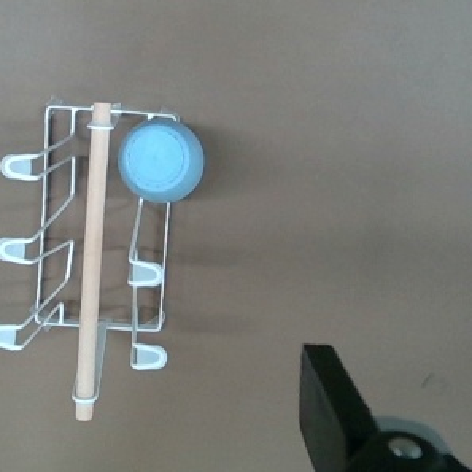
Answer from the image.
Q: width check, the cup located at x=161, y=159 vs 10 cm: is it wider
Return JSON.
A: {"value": false}
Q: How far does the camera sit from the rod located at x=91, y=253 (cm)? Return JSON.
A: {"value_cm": 47.1}
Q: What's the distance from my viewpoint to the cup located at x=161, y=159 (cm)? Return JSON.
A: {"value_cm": 48.0}
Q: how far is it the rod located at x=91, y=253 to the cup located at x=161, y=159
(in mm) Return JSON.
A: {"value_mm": 90}
